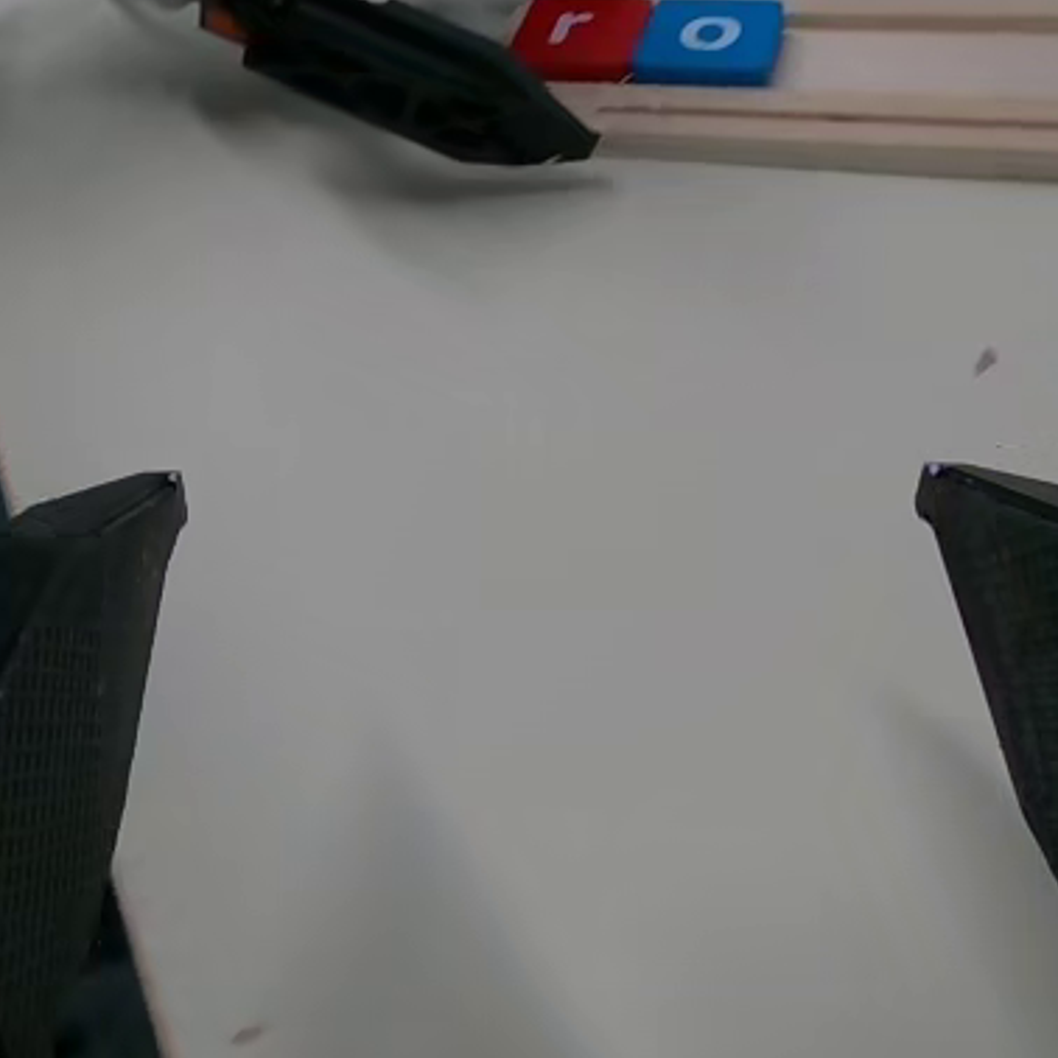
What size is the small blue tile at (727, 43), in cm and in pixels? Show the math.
Actual size ≈ 3.3 cm
Edge pixels: (642, 43), (782, 43)
Size in pixels = 782 - 642 = 140 px
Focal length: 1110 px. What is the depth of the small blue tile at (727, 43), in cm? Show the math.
Distance from the camera = focal length · actual size / size in pixels = 1110 · 3.3 / 140 = 26.2 cm
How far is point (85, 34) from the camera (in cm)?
33.9
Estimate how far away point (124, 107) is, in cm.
31.0
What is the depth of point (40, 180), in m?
0.297
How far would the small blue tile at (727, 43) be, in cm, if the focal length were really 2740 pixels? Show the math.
Distance from the camera = focal length · actual size / size in pixels = 2740 · 3.3 / 140 = 64.6 cm
